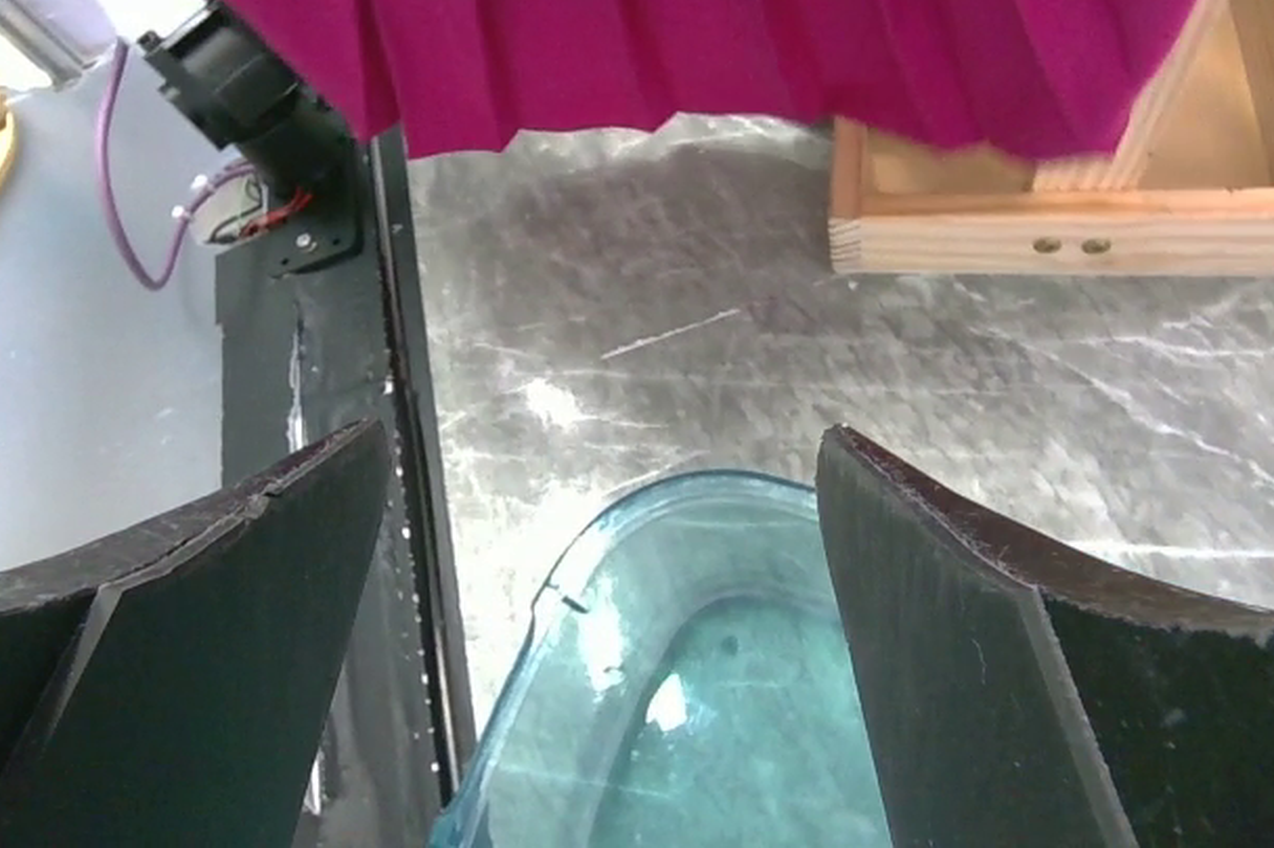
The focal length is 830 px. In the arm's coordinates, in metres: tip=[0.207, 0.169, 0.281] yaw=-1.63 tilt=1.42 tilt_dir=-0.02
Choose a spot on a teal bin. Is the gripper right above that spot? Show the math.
Teal bin: at (677, 710)
Going straight down, the gripper lands at: (767, 676)
Error right in the picture ~ -0.042 m
Error up in the picture ~ -0.014 m
Picture right, in the arm's axes = (cos(yaw), sin(yaw)) = (cos(-1.63), sin(-1.63)) = (-0.059, -0.998)
Picture up, in the arm's axes = (-sin(yaw), cos(yaw)) = (0.998, -0.059)
Move = error right * picture right + error up * picture up = -0.042 * (-0.059, -0.998) + (-0.014) * (0.998, -0.059) = (-0.011, 0.043) m
Target = tip + move = (0.207, 0.169) + (-0.011, 0.043) = (0.196, 0.212) m
Length of the move = sqrt((-0.011)**2 + 0.043**2) = 0.044 m
Lined up (within 0.02 m)? 0.044 >= 0.02, so no
